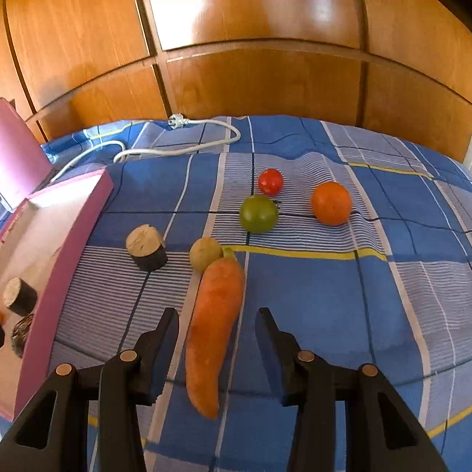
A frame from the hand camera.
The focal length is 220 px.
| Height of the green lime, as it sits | 3 cm |
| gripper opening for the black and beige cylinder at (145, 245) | 3 cm |
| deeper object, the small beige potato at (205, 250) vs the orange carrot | The small beige potato |
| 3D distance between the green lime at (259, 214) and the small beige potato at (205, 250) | 5 cm |
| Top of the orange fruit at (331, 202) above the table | 3 cm |
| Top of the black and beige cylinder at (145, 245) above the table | 2 cm |
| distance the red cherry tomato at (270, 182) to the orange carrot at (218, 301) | 14 cm |
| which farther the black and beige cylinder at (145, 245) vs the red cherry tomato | The red cherry tomato |
